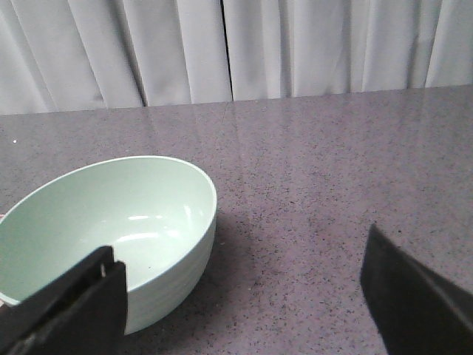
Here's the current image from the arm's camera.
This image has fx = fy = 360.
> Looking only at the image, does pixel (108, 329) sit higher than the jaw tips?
No.
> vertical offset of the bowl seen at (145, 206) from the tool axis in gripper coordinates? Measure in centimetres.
Down by 11.7cm.
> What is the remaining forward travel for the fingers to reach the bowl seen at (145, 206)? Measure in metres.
0.279m.
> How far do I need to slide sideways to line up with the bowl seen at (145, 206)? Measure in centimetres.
Left by 10.8cm.
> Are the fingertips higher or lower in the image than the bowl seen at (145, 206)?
Lower.
